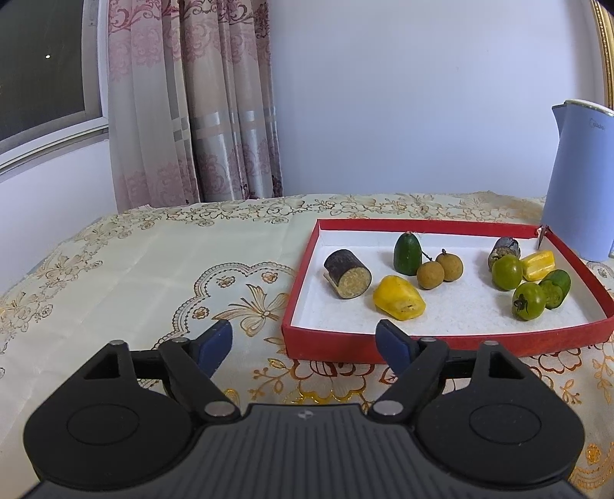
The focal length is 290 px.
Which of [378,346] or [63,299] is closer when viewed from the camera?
[378,346]

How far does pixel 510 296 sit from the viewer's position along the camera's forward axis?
0.23 m

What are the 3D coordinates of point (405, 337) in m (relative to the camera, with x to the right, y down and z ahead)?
(0.041, 0.034, 0.109)

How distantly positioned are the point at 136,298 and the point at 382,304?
25.5 centimetres

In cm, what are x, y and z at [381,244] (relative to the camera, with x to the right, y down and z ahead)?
(9.1, -1.3, 33.6)

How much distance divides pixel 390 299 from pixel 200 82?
0.77m

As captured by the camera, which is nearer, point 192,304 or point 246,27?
point 192,304

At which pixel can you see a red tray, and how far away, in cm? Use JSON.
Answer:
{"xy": [464, 314], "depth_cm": 22.3}

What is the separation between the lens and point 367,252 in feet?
1.06

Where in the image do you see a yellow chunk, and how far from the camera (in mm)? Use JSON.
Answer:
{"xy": [399, 298], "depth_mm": 217}

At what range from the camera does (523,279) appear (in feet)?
0.83

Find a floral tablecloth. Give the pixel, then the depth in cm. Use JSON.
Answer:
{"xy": [154, 276], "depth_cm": 31.5}

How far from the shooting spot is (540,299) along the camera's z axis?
0.613ft

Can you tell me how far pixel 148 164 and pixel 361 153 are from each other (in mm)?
770

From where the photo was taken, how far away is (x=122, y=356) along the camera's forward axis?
0.08m

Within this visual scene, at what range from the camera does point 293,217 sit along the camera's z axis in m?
0.43

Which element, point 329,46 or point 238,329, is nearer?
point 238,329

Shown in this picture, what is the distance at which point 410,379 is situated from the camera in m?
0.07

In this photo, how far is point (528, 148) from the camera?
73.2 centimetres

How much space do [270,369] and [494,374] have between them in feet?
0.51
